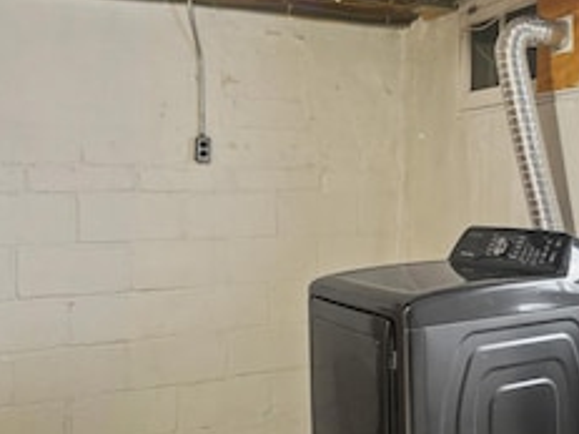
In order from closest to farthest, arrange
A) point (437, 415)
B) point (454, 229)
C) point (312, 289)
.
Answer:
point (437, 415), point (312, 289), point (454, 229)

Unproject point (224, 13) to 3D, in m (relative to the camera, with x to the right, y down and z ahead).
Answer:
(-0.29, -0.99, 3.90)

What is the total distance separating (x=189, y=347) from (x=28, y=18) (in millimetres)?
1637

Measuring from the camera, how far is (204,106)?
3.89 metres

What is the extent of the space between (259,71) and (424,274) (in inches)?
69.9

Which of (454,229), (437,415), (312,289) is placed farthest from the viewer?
(454,229)

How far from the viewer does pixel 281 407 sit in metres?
4.05

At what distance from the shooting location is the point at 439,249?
3.83 metres

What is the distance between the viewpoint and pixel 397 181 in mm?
4202

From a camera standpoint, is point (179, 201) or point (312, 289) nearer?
point (312, 289)

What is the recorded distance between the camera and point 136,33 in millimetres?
3797

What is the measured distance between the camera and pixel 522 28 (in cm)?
284

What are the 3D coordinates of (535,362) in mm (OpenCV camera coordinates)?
(765, 458, 2306)

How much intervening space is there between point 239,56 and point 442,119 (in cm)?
105

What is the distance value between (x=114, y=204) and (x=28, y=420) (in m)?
0.99

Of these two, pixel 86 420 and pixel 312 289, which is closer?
pixel 312 289

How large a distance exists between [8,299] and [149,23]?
137 centimetres

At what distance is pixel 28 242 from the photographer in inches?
146

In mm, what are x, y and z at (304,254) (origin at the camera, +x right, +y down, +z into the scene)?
(100, 193, 4069)

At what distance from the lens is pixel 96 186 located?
149 inches

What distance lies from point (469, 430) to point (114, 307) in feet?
6.79

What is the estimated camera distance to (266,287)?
4.03 metres

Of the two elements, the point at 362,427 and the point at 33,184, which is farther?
the point at 33,184
